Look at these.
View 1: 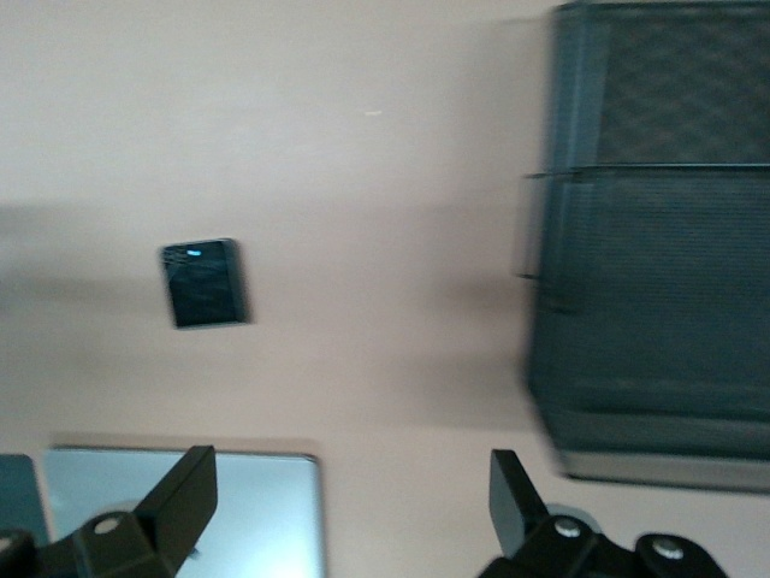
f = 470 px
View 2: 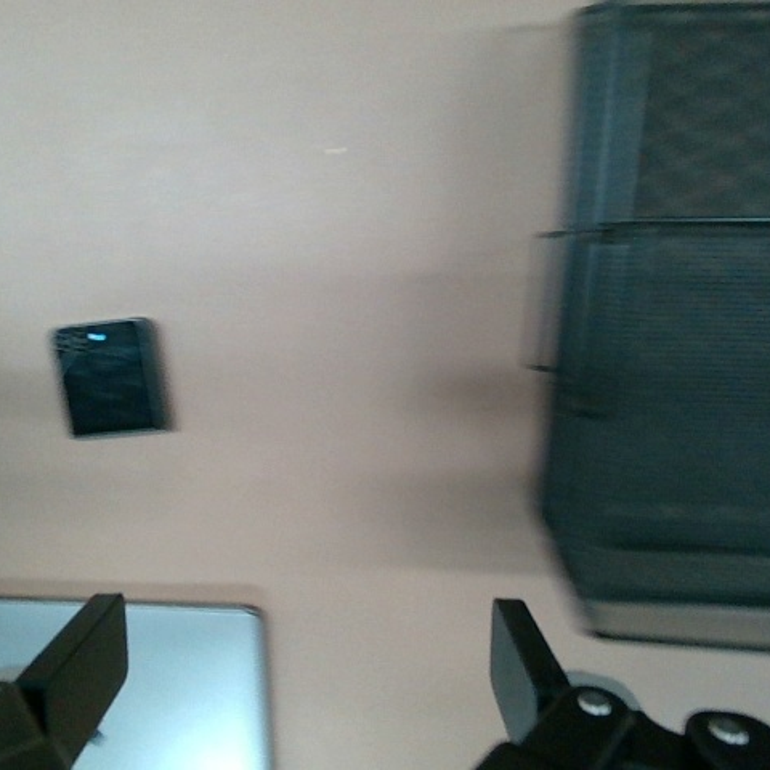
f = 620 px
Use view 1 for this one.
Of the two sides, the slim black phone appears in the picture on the left.
